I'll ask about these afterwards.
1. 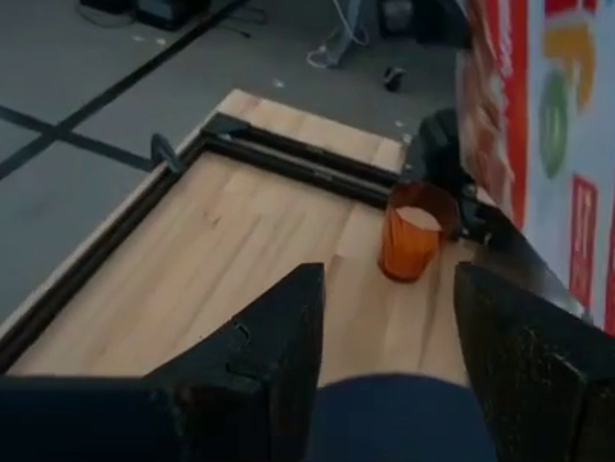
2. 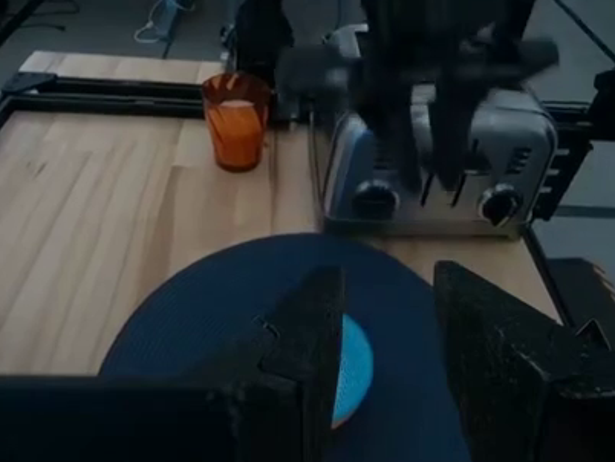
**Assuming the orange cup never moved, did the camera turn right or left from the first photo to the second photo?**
right

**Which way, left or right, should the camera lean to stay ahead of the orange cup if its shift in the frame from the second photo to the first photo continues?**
right

